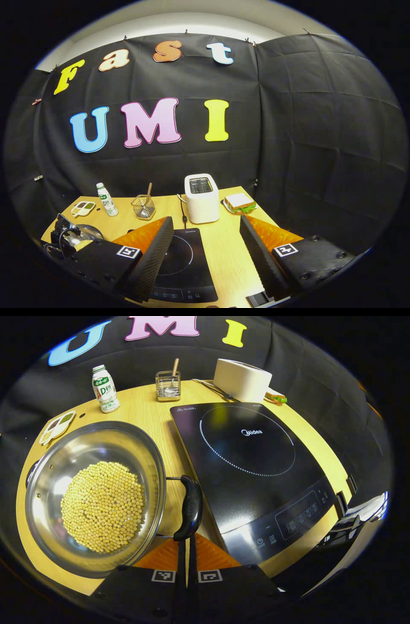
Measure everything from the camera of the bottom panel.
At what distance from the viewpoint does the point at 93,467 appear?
0.645 ft

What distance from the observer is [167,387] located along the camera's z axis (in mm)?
349

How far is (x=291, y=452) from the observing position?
235 millimetres

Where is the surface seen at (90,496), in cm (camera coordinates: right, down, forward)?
(-19.3, 5.1, 16.9)

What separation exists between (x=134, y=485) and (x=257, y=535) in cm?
19.9

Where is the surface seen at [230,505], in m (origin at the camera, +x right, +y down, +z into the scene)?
(0.033, 0.051, 0.164)

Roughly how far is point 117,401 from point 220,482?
1.414 feet

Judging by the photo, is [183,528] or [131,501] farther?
[131,501]

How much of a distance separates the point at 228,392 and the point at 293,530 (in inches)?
19.41

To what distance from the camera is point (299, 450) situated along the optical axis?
9.52 inches

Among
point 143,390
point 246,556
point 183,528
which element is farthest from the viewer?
point 143,390

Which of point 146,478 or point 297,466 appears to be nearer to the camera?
point 146,478

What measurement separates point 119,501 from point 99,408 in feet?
1.45

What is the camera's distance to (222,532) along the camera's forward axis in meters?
0.14

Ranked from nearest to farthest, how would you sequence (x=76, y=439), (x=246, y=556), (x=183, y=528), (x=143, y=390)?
(x=183, y=528)
(x=246, y=556)
(x=76, y=439)
(x=143, y=390)

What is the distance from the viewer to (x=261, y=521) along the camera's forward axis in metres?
0.16

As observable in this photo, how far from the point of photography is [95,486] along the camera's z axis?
0.596 ft

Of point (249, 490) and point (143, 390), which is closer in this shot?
point (249, 490)

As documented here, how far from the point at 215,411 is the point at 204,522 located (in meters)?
0.24

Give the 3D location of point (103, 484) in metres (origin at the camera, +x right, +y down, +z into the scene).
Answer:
(-0.174, 0.028, 0.186)

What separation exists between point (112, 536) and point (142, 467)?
0.13m

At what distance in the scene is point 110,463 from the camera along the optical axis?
0.21 m

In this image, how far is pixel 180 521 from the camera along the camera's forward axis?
0.19 m
